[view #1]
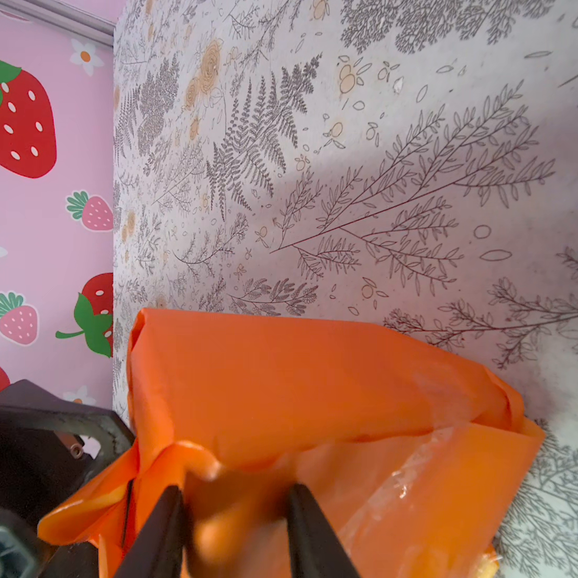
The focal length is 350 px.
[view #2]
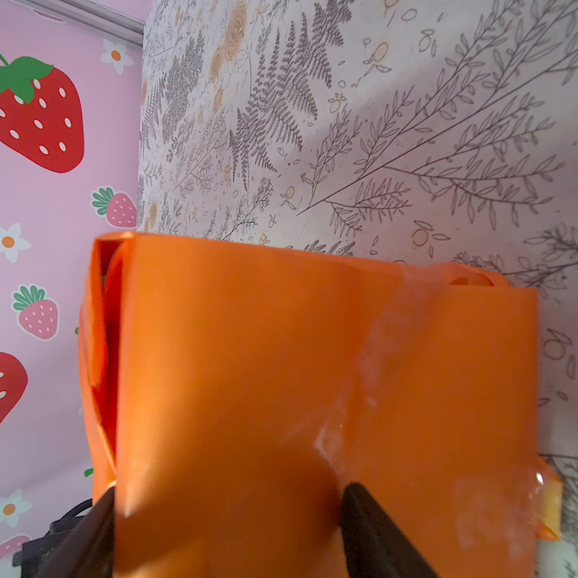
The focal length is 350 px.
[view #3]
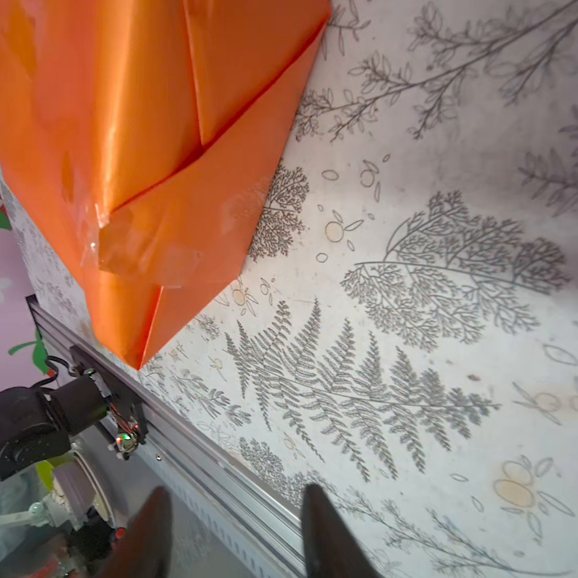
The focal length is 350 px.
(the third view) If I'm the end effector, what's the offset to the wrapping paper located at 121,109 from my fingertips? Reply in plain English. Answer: 1 inch to the left, 4 inches up and 2 inches forward, gripper frame.
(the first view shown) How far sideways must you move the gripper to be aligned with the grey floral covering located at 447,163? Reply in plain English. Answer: Roughly 4 inches to the right for the grey floral covering located at 447,163.
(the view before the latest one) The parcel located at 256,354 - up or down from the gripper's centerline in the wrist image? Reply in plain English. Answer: Move up in the image.
